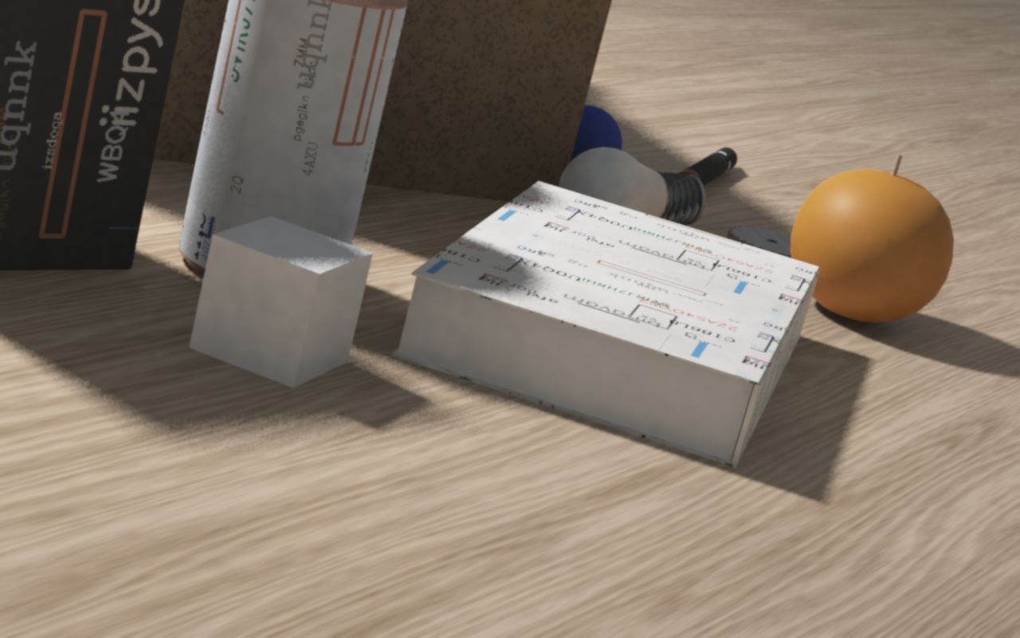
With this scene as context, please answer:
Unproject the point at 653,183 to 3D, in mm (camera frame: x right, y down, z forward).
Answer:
(69, -65, 984)

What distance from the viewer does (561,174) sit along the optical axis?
3.361 feet

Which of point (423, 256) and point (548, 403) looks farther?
point (423, 256)

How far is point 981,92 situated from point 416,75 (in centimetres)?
93.3

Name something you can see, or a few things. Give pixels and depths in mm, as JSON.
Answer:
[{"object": "book", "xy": [613, 318], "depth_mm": 756}, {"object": "bulb", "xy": [635, 186], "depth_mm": 969}]

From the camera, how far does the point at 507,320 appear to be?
0.746 metres

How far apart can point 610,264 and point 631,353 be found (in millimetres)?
95

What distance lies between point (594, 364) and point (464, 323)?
0.165ft

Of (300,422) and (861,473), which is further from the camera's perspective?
(861,473)

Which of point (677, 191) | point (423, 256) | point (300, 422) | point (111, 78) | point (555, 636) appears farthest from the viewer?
point (677, 191)

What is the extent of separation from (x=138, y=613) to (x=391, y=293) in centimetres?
32.1

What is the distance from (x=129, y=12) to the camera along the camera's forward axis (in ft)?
2.408

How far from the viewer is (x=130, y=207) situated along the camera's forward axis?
76.6 cm

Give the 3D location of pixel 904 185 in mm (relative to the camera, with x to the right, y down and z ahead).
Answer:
(182, -61, 944)

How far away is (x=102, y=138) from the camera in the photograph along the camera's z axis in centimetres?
74.7

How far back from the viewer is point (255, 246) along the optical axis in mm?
701

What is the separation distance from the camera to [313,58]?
755 millimetres

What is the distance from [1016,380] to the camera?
93.5cm
